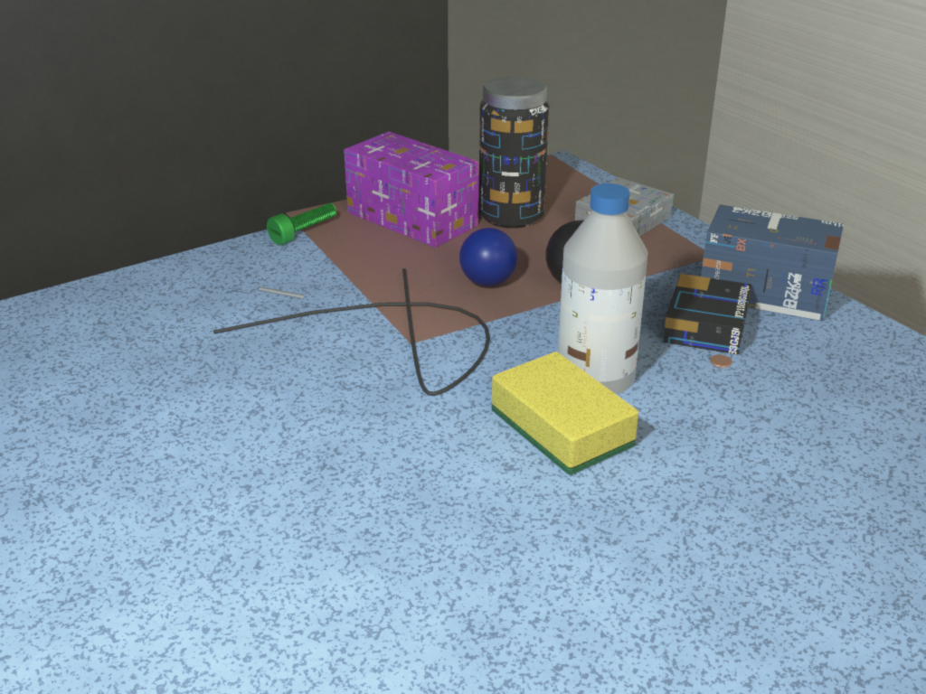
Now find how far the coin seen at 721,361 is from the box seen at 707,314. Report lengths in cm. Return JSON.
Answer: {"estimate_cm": 4.6}
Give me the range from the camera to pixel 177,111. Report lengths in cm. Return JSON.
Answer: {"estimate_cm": 134.9}
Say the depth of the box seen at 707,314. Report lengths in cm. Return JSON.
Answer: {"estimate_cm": 96.0}
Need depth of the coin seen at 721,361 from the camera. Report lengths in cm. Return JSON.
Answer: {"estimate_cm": 94.2}
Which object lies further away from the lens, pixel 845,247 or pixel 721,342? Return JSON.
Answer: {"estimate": "pixel 845,247"}
